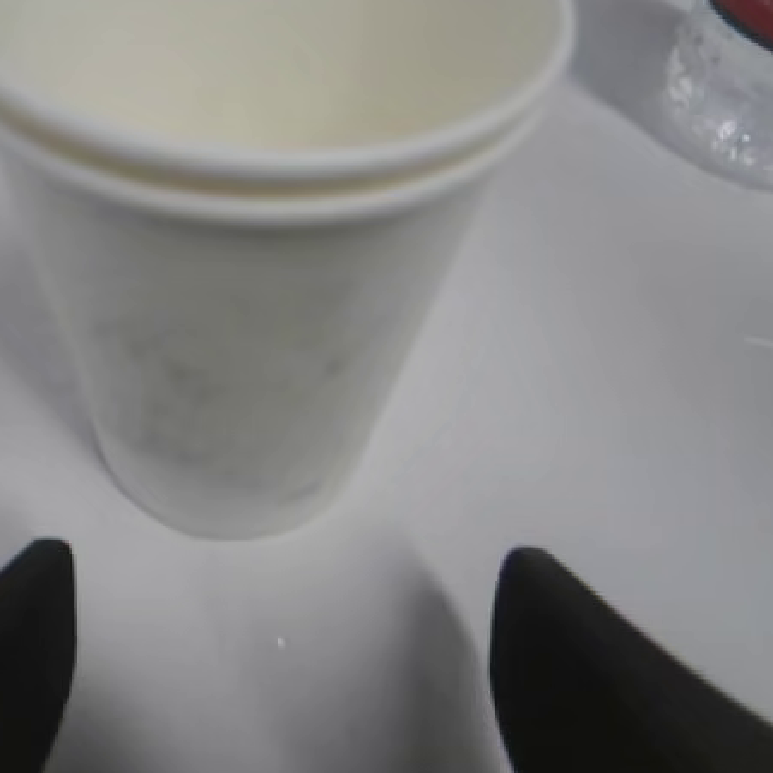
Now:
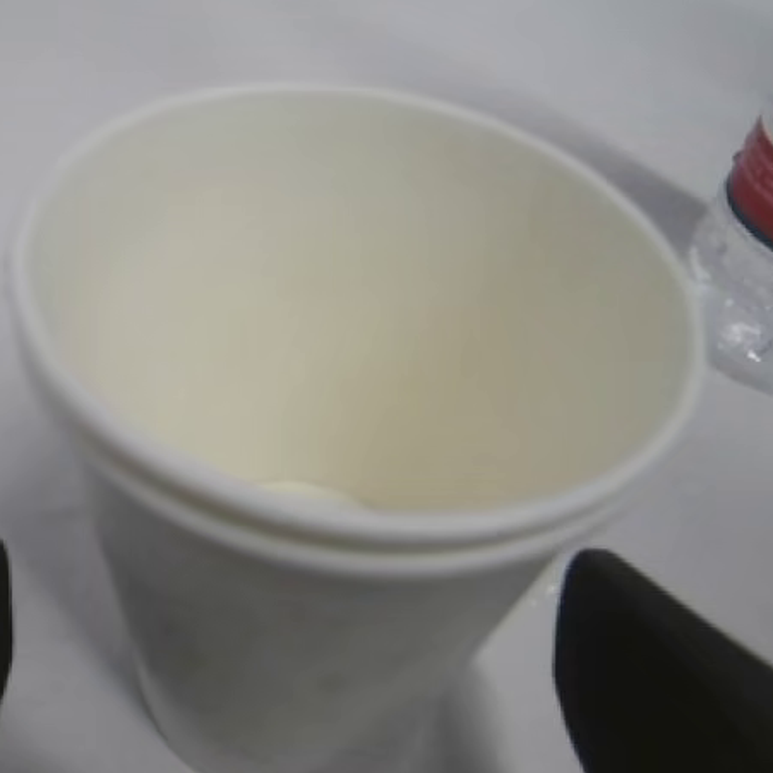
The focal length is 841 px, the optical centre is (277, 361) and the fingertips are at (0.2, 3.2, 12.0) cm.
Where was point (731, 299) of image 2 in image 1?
[707, 94]
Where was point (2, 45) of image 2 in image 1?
out of view
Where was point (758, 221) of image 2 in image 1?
[741, 15]
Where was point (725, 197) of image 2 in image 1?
out of view
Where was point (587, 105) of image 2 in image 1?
out of view
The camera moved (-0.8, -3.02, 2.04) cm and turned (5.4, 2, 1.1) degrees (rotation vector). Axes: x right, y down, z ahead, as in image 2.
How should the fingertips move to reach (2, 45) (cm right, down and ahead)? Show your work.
Match in image 1: out of view, so can't triangulate
Depth by eye ≈ 30.1 cm
Right of the camera ≈ -9.7 cm
Down from the camera ≈ -11.2 cm
Offset = (right, down, depth) − fingertips = (-9.7, -11.2, 30.1) − (0.2, 3.2, 12.0) = (-9.9, -14.4, 18.1) cm
Between the fingers? no
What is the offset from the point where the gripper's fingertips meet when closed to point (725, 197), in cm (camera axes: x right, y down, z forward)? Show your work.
Match in image 1: out of view, so can't triangulate
Depth by eye ≈ 19.2 cm
Right of the camera = (x − centre x) × depth / focal length = (725 − 277) × 19.2 / 841 = 10.2 cm
Down from the camera = (y − centre y) × depth / focal length = (197 − 361) × 19.2 / 841 = -3.7 cm
Offset = (right, down, depth) − fingertips = (10.2, -3.7, 19.2) − (0.2, 3.2, 12.0) = (10.0, -6.9, 7.2) cm
Between the fingers? no
